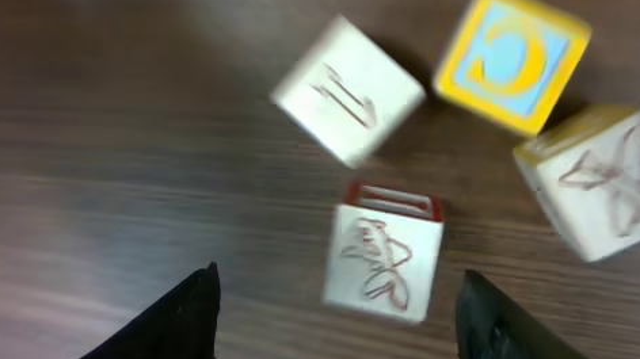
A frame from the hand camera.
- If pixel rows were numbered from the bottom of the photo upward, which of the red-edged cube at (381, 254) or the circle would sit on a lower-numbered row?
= the red-edged cube
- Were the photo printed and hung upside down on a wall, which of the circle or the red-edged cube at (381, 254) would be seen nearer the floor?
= the circle
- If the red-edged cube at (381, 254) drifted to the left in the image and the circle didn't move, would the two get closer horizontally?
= no
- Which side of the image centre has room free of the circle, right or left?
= left
